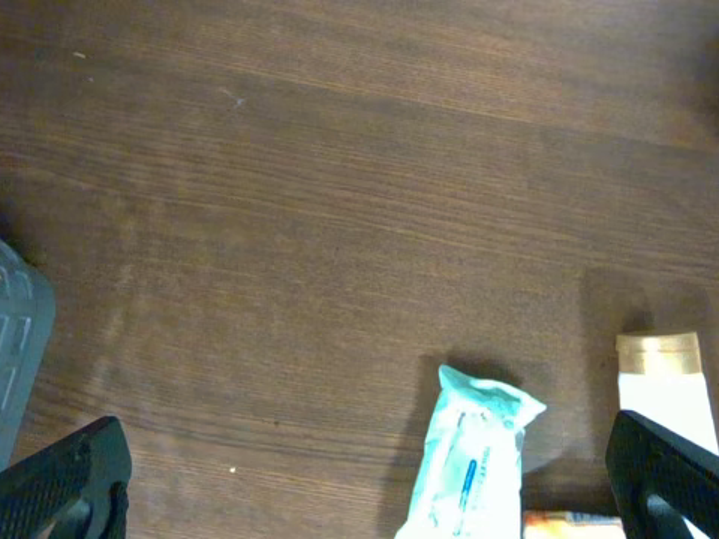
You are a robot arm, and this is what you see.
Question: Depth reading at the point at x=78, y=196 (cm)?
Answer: Along the camera's viewing axis, the point at x=78, y=196 is 35.7 centimeters out.

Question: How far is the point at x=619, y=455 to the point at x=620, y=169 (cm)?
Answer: distance from the point at x=619, y=455 to the point at x=620, y=169 is roughly 33.1 centimeters

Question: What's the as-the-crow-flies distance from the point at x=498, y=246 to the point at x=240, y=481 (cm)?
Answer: Going straight from the point at x=498, y=246 to the point at x=240, y=481 covers 24.5 centimeters.

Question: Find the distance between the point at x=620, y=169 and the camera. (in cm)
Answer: The distance from the camera to the point at x=620, y=169 is 36.3 centimeters.

